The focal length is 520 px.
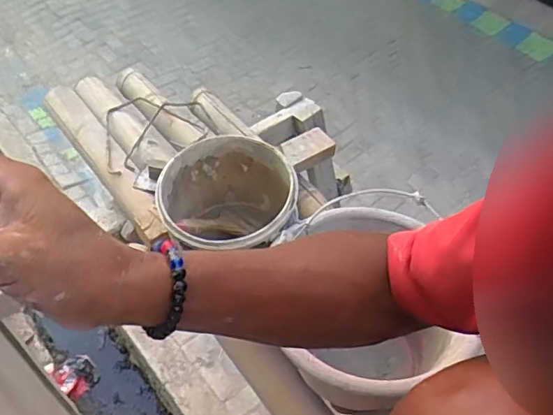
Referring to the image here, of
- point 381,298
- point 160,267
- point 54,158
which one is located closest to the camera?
point 160,267

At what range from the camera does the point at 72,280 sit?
26.0 cm

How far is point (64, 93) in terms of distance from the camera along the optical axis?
102.0cm

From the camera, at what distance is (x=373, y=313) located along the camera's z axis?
1.256ft

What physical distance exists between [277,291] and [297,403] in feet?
1.30

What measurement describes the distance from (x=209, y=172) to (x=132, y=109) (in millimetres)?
356

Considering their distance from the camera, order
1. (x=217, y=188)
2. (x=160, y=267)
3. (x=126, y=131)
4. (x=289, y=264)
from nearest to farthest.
(x=160, y=267)
(x=289, y=264)
(x=217, y=188)
(x=126, y=131)

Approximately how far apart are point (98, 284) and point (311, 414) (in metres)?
0.48

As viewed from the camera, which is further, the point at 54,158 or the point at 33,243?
the point at 54,158

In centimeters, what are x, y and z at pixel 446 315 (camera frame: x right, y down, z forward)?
(11.7, 7.4, 35.8)

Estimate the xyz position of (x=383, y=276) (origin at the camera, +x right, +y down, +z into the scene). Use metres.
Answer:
(0.079, 0.051, 0.383)

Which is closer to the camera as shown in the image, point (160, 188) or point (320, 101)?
point (160, 188)

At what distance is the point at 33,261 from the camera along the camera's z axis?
0.25 m

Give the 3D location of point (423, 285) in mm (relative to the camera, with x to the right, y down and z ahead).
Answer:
(100, 53, 354)

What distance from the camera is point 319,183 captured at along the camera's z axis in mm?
1235

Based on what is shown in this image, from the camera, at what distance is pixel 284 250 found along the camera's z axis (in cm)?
35.7

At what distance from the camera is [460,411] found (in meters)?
0.30

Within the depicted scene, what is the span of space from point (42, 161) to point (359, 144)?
1625 millimetres

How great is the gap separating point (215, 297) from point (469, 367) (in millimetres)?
169

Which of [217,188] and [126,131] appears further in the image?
[126,131]

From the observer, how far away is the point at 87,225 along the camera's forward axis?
0.28 m

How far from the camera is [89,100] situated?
1023 millimetres

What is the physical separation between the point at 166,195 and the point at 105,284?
42.3 centimetres
